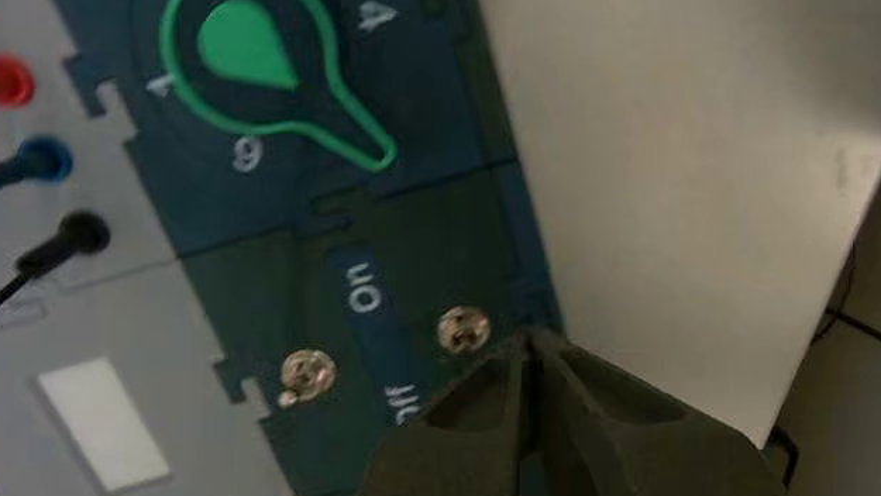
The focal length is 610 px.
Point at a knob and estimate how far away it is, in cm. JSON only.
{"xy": [250, 50], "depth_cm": 15.0}
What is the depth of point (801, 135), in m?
0.283
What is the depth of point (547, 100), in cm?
26.7
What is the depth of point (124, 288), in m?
0.190
